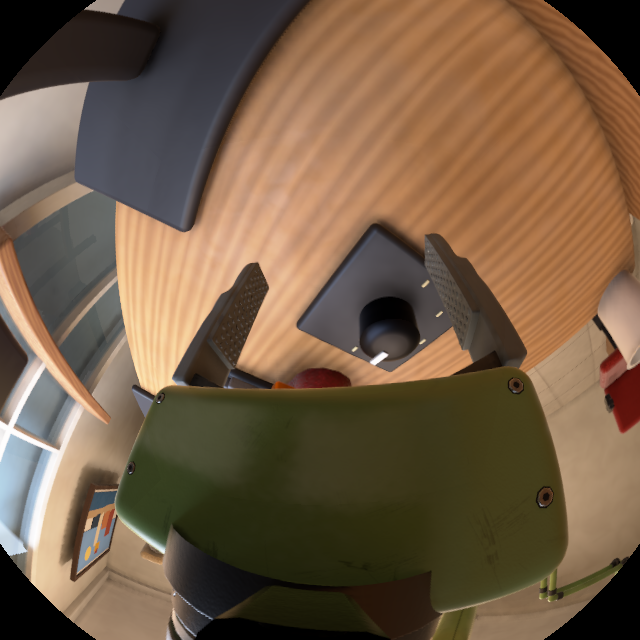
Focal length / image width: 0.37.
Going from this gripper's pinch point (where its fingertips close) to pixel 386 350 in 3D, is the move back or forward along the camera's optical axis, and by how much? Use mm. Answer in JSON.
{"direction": "forward", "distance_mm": 47}

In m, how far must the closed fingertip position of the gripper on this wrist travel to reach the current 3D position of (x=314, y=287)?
0.072

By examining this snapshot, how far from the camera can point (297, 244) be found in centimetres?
18.3

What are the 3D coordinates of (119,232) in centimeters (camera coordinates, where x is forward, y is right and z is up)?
(18.0, -22.1, 9.7)

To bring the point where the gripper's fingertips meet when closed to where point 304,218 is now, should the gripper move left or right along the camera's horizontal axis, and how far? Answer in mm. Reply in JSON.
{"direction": "left", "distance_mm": 25}

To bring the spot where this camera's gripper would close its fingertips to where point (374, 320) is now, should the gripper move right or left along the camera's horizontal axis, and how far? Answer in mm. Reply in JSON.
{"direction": "right", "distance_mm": 29}

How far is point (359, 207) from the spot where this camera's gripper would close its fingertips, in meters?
0.051

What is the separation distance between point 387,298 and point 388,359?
0.174 ft

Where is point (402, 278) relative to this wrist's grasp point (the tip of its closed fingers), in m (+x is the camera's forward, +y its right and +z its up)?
(0.038, 0.053, -0.003)

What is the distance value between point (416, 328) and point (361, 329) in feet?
0.148

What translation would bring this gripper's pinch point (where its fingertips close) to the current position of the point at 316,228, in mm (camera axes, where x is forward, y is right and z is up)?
(31, -15, 34)

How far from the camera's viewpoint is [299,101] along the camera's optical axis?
106 mm

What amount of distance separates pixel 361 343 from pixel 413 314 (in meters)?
0.051

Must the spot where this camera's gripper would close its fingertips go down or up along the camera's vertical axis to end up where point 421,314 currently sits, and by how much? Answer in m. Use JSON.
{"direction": "down", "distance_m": 0.031}

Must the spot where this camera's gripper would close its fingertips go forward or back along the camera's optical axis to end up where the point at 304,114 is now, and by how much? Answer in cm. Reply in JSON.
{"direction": "back", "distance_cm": 2.8}

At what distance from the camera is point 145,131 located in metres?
0.100

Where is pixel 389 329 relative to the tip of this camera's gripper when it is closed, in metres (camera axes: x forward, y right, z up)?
(0.033, 0.040, -0.043)

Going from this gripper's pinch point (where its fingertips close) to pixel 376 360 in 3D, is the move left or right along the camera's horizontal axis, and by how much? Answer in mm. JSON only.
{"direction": "right", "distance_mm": 35}

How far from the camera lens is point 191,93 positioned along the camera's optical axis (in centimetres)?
8.6

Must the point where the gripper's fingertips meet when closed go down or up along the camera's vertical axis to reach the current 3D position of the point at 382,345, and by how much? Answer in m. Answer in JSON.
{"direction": "down", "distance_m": 0.057}
